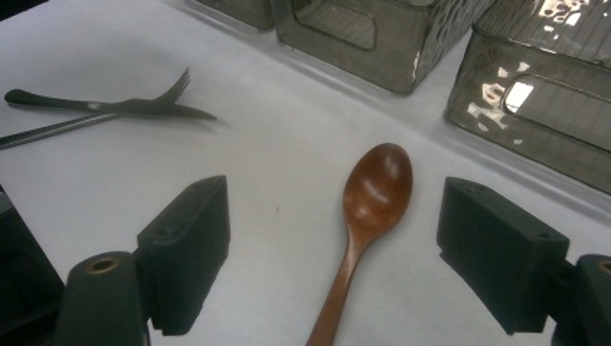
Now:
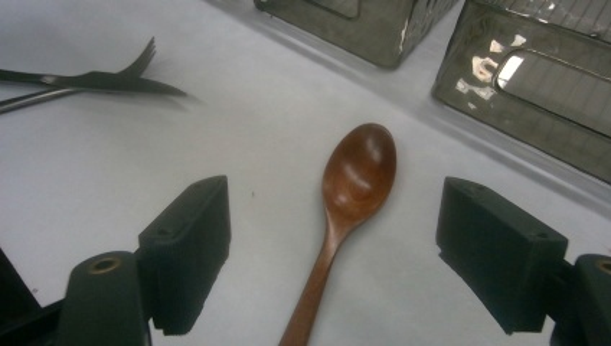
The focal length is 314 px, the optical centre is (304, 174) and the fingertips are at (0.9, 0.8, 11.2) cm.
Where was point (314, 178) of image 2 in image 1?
[335, 194]
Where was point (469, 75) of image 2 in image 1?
[479, 99]
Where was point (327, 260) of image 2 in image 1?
[348, 270]
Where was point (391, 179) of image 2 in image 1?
[408, 195]
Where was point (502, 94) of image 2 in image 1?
[511, 116]
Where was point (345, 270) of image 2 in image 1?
[366, 280]
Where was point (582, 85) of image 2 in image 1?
[589, 107]
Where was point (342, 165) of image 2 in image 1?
[361, 181]
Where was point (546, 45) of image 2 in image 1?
[552, 71]
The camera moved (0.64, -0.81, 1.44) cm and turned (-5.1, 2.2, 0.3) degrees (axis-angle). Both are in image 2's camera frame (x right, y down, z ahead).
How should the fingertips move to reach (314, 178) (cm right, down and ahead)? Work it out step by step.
In image 1: (335, 194)
Lens distortion: small
With the camera's turn undone = (335, 194) rotated by (5.1, -2.2, -0.3) degrees = (323, 166)
Parallax in y = 166 - 178 = -12 px
Pixels from centre = 166 - 174 = -8 px
Depth = (focal length × move down - pixels from centre × move ahead) / parallax = (314 × (-0.81) - (-8) × 1.44) / (-12) = (-254.34 - (-11.52)) / (-12) = -242.82 / (-12) = 20.2 cm
Right of the camera = (x - centre x) × depth / focal length = (314 - 304) × 20.2 / 314 = 0.6 cm
Down from the camera = (y - centre y) × depth / focal length = (178 - 174) × 20.2 / 314 = 0.3 cm
Offset = (right, down, depth) - fingertips = (0.6, 0.3, 20.2) - (0.9, 0.8, 11.2) = (-0.3, -0.5, 9.0) cm
Between the fingers? no
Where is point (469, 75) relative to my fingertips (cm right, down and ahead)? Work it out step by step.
In image 1: (479, 99)
Lens distortion: small
With the camera's turn undone = (479, 99) rotated by (5.1, -2.2, -0.3) degrees = (467, 70)
Parallax in y = 70 - 75 = -5 px, too small to triangulate
Depth by eye ≈ 19.3 cm
Right of the camera = (x - centre x) × depth / focal length = (469 - 304) × 19.3 / 314 = 10.1 cm
Down from the camera = (y - centre y) × depth / focal length = (75 - 174) × 19.3 / 314 = -6.1 cm
Offset = (right, down, depth) - fingertips = (10.1, -6.1, 19.3) - (0.9, 0.8, 11.2) = (9.2, -6.9, 8.1) cm
Between the fingers? no
